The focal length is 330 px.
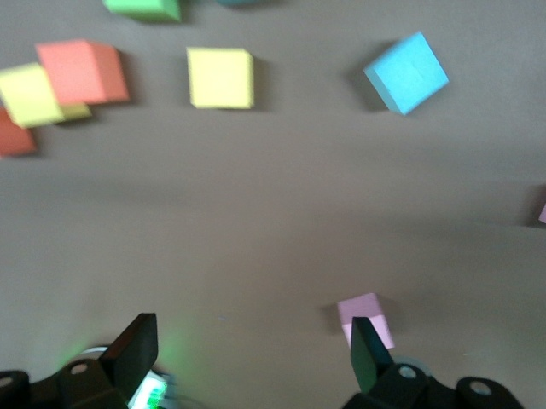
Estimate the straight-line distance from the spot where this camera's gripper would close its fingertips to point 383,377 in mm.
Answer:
75

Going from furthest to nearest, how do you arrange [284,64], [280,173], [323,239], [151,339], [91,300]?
[91,300]
[323,239]
[280,173]
[284,64]
[151,339]

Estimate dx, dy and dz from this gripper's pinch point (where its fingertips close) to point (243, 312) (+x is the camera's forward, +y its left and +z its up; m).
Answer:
(0.390, 0.044, -0.113)

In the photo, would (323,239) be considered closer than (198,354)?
Yes

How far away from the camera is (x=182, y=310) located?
1.836 ft

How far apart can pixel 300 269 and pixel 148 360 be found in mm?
391

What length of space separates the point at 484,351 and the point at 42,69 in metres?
0.77

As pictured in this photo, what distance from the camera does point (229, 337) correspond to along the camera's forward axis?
576mm

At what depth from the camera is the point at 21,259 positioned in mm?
537

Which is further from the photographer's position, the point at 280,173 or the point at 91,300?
the point at 91,300

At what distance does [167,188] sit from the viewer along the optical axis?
1.576 feet

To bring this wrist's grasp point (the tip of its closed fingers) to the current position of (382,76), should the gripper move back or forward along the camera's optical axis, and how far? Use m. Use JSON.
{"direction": "forward", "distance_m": 0.196}

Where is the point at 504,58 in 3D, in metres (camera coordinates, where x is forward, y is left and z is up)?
(0.400, -0.280, 0.183)

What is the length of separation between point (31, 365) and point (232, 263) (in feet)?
1.51

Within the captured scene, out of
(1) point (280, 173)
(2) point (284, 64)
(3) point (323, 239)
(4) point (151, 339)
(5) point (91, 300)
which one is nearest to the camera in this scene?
(4) point (151, 339)

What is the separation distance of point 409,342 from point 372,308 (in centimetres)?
13.4

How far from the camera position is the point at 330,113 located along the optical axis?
0.43 m

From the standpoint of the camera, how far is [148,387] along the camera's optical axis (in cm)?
59.2

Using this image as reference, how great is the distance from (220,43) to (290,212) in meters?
0.24

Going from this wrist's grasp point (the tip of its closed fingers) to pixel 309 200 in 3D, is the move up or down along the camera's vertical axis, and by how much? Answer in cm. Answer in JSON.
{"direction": "up", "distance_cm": 7.3}

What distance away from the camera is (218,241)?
0.51m

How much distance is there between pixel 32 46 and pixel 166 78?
174mm

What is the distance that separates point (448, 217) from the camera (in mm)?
476

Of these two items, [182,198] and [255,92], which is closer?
[255,92]

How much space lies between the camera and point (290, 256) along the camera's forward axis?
511mm

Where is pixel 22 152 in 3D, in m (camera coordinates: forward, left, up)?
(0.470, 0.363, 0.079)

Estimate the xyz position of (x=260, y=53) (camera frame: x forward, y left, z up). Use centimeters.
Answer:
(41.0, 1.9, 19.3)
